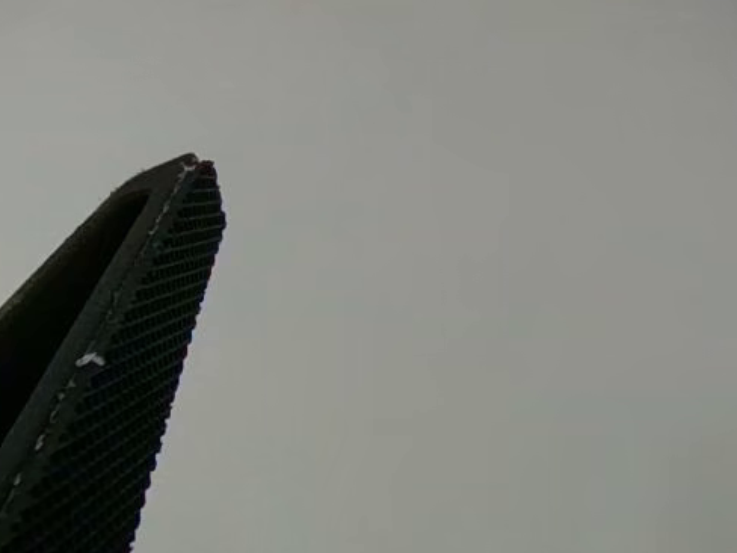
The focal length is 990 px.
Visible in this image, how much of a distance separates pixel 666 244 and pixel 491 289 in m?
0.064

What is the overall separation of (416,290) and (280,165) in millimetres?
85

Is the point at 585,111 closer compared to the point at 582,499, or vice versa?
the point at 582,499

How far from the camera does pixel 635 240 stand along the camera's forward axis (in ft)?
1.059

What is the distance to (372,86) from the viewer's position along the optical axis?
40.4 cm

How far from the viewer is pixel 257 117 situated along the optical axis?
390 millimetres

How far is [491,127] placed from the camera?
0.377m

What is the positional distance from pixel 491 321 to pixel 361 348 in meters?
0.040

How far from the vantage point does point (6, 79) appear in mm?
420

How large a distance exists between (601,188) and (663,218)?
0.027 meters

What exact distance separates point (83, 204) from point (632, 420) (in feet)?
0.658

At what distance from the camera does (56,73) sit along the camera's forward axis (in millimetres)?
422

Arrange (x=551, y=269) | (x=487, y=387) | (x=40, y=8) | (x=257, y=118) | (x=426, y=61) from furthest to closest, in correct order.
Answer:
(x=40, y=8), (x=426, y=61), (x=257, y=118), (x=551, y=269), (x=487, y=387)

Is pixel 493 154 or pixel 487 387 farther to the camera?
pixel 493 154

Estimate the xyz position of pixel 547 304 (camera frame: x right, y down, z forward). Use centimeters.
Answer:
(5.6, 0.9, 30.3)

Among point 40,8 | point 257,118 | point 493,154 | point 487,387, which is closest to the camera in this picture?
point 487,387

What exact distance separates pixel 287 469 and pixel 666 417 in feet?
0.338

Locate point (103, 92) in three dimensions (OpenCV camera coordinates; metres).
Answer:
(-0.104, -0.074, 0.408)

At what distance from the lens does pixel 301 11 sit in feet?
1.499

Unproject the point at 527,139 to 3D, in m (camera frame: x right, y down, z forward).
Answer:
(0.062, -0.052, 0.371)

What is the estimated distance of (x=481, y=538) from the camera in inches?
9.57

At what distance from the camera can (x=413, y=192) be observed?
35.0 centimetres

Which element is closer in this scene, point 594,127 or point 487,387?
point 487,387
